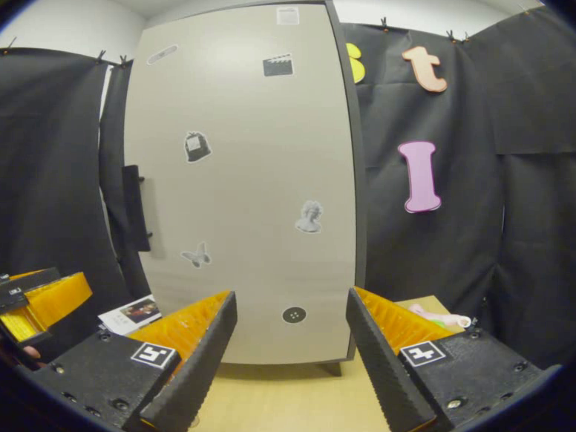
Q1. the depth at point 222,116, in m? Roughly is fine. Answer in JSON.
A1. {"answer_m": 0.21}

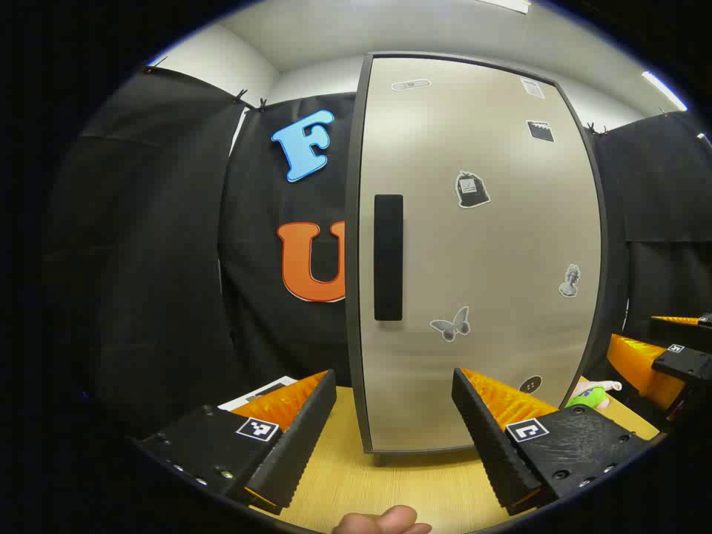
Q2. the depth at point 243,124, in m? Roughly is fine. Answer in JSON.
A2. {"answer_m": 0.82}

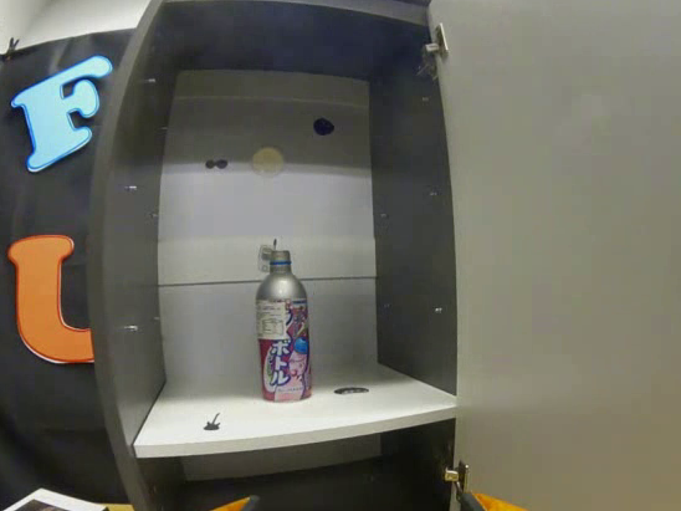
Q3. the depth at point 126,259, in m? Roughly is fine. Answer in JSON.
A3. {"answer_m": 0.36}

